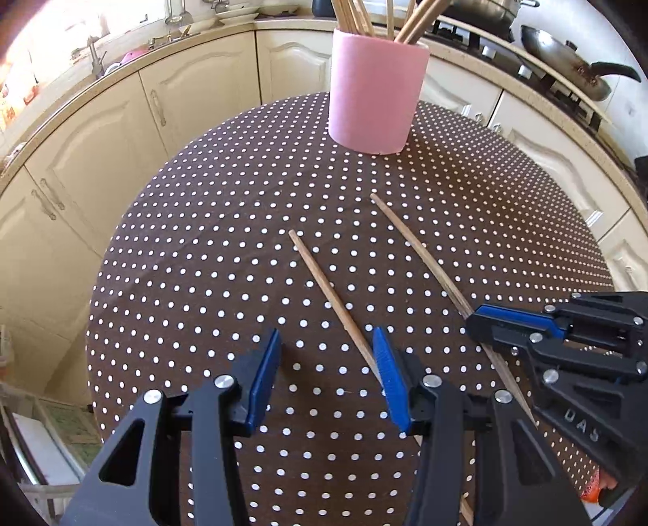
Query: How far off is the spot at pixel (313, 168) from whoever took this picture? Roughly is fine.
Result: 19 cm
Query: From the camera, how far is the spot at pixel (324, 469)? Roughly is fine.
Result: 9 cm
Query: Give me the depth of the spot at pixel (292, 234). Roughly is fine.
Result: 16 cm
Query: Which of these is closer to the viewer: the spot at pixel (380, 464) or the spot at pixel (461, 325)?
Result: The spot at pixel (380, 464)
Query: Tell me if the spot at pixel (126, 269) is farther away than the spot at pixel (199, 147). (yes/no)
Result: No
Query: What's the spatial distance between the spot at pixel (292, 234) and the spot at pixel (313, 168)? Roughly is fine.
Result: 7 cm
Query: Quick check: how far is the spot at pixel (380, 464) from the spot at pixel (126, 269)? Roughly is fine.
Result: 21 cm
